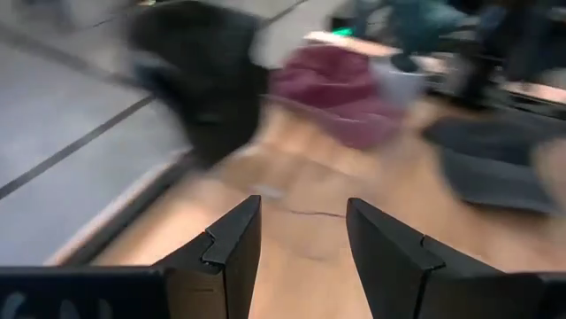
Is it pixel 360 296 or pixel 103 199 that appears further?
pixel 103 199

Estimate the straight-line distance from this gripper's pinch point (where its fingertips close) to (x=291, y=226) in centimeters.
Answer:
25.8

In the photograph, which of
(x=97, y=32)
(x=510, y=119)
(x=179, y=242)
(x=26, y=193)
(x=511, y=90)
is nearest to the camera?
(x=179, y=242)

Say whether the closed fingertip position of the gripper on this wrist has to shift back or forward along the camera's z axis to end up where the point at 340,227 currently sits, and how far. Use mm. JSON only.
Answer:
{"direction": "forward", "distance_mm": 252}

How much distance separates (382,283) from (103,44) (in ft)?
9.876

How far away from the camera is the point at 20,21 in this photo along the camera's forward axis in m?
2.606

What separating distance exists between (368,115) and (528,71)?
0.784ft

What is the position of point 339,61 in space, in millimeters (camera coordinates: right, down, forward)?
(105, -195, 556)

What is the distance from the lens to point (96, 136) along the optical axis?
64.44 inches

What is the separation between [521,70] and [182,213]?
380mm

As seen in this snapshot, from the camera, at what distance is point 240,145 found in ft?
1.320

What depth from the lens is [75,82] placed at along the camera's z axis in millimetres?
2000

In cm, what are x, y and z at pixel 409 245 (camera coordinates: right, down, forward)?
(3.0, 2.0, 6.8)

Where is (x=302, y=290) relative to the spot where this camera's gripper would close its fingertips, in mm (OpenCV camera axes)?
(9, 118, 196)

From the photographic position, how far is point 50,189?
4.496 ft

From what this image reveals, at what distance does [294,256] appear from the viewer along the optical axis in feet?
1.088

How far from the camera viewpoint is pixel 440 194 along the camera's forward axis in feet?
1.333

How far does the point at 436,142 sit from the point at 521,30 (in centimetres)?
24.5

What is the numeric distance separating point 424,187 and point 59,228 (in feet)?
4.786

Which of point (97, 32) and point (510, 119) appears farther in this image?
point (97, 32)

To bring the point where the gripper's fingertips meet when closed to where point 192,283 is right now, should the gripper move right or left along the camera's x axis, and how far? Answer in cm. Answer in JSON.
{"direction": "left", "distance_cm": 2.5}

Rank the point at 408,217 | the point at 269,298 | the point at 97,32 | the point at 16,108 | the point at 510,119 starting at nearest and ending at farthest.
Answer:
1. the point at 269,298
2. the point at 408,217
3. the point at 510,119
4. the point at 16,108
5. the point at 97,32

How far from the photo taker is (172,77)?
0.307m

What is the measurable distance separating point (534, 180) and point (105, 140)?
72.51 inches

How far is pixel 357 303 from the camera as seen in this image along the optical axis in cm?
29.9

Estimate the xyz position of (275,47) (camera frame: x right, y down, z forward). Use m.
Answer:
(-0.087, -1.026, 2.566)

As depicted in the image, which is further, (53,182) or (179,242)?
(53,182)
